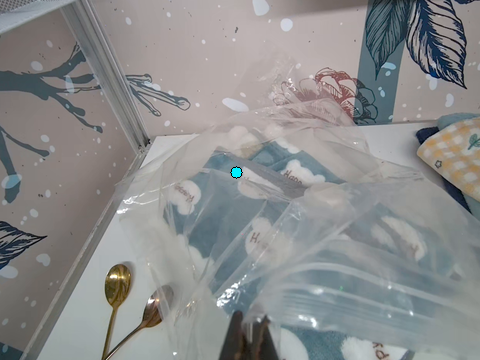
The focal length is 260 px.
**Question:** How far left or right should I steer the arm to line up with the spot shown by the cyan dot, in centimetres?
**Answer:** left: 1.3

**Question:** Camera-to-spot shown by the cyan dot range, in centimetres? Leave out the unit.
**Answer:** 41.5

